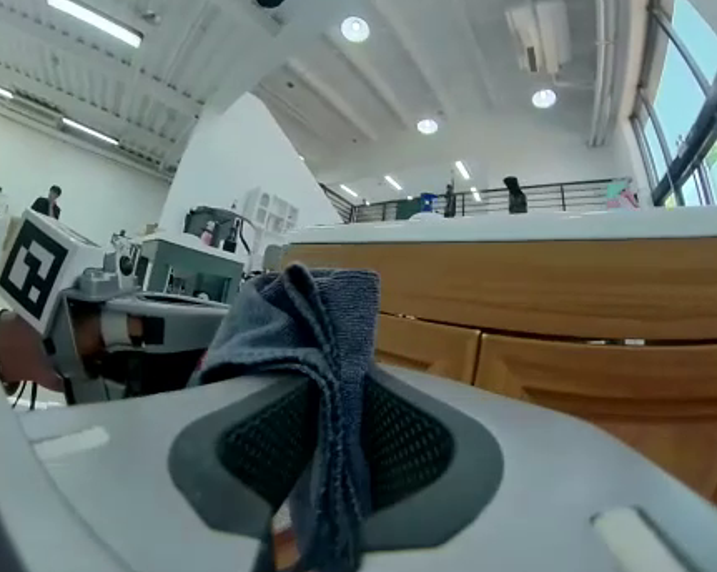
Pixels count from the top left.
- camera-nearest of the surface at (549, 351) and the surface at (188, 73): the surface at (549, 351)
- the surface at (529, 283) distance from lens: 7.0 in
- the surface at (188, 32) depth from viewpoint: 54.9 in
